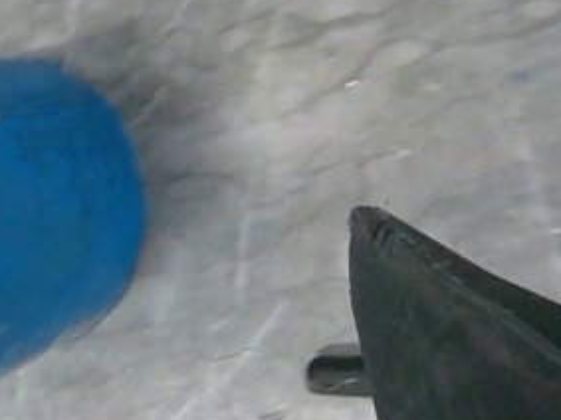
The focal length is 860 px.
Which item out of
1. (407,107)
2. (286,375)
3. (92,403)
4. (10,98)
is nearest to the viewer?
(10,98)

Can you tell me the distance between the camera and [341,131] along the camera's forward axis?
10.85 inches

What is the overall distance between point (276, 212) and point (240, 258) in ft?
0.07

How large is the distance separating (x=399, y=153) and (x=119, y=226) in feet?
0.30

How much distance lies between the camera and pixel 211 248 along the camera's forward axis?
29.3 cm

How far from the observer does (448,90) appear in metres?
0.27

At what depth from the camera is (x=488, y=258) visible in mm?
269

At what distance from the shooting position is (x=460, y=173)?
0.880ft

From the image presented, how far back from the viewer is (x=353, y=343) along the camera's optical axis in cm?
28.4

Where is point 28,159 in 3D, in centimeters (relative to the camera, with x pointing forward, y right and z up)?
(23.0, -7.0, 1.3)

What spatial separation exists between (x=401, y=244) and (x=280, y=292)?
16.4 centimetres

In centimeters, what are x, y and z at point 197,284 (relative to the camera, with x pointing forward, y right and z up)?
(29.5, -2.9, -2.5)

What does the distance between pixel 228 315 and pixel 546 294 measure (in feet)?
0.32

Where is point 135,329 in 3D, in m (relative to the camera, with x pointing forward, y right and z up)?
(0.304, -0.052, -0.042)

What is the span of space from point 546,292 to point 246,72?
0.11 meters

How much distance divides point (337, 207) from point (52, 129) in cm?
9.3

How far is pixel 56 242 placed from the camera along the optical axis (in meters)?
0.24

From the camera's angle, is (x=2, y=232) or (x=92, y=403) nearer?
(x=2, y=232)

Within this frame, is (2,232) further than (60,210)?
No

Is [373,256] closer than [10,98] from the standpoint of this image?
Yes

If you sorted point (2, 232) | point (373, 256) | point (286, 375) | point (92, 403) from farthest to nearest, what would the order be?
1. point (92, 403)
2. point (286, 375)
3. point (2, 232)
4. point (373, 256)

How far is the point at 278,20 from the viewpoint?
10.88 inches

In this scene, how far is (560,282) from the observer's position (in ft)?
0.87
